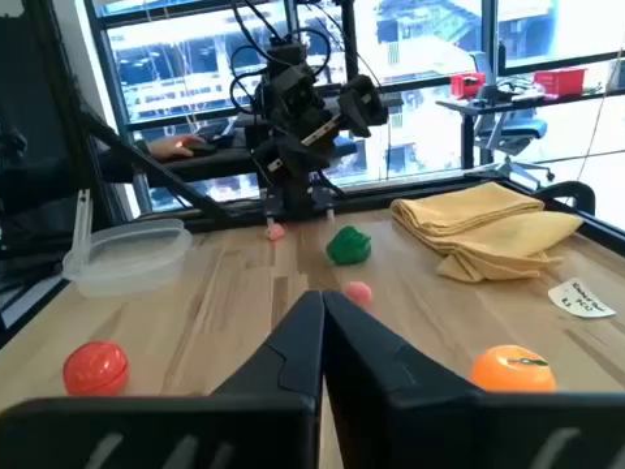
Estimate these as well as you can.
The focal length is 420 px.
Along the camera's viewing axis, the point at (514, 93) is 2660 millimetres out.
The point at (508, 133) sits 3672 millimetres from the camera.
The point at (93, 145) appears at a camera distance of 697 millimetres.
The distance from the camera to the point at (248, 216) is 765 millimetres.
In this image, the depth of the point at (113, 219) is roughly 744 millimetres.
